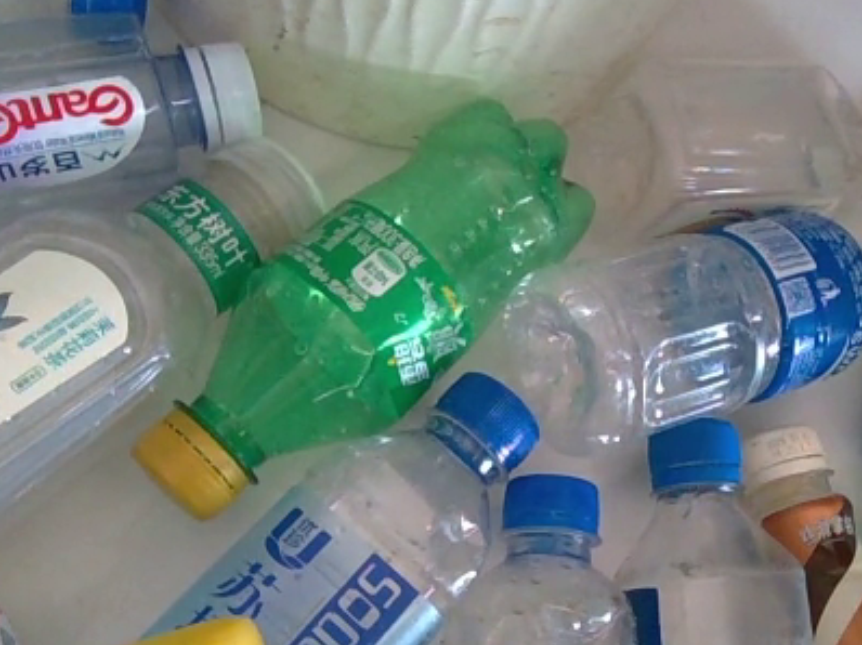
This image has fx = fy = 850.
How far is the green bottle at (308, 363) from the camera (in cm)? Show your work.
Real size ≈ 15.7 cm
Edges: (174, 498), (546, 126)
Size in the image = sqrt((546 - 174)^2 + (498 - 126)^2) = 526 px
Depth = focal length * real size / size in the image = 850 * 15.7 / 526 = 25.4 cm
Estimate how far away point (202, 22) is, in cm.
27.6
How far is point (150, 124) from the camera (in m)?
0.244
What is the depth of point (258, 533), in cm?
21.5
